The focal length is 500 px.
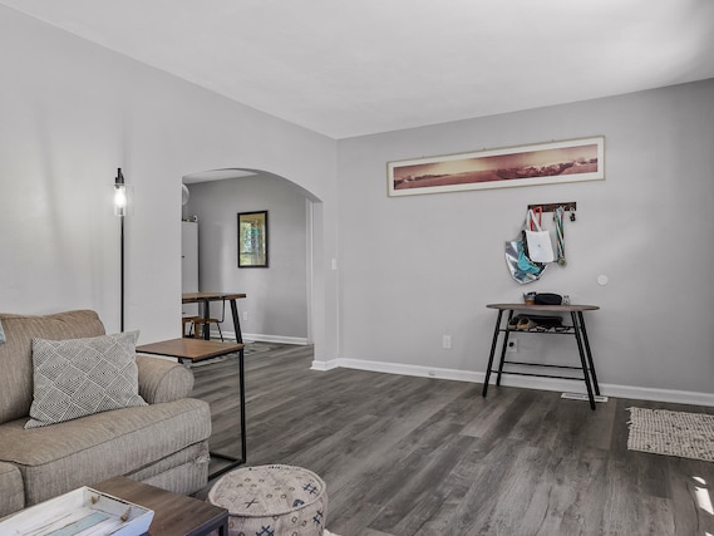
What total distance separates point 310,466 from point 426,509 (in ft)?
2.54

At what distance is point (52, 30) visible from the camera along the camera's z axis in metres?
2.95

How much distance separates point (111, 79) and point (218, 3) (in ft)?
3.38

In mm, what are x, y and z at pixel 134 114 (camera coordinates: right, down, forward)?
(-1482, -1023, 3376)

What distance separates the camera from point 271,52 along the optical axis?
129 inches

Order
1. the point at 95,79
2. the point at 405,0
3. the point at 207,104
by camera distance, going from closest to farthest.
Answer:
1. the point at 405,0
2. the point at 95,79
3. the point at 207,104

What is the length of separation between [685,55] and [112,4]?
143 inches

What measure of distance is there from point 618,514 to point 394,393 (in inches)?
90.8

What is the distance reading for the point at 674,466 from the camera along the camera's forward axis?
271 cm

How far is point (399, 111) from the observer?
4.54m

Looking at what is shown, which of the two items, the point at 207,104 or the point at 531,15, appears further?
the point at 207,104

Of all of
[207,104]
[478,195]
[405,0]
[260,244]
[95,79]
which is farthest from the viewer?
[260,244]

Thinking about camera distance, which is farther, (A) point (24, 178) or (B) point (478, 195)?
(B) point (478, 195)

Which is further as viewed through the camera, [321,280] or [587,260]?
[321,280]

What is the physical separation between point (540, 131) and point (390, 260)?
6.26 ft

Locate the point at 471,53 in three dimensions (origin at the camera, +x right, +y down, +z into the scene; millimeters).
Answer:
(765, -1436, 3296)

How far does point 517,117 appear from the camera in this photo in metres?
4.55

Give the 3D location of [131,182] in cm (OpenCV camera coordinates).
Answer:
(-149, -56, 334)

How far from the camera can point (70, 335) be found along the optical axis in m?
2.60

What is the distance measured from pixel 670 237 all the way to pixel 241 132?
11.9ft

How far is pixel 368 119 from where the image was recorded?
4808 mm

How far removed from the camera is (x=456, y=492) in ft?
8.11

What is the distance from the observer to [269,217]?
744 cm
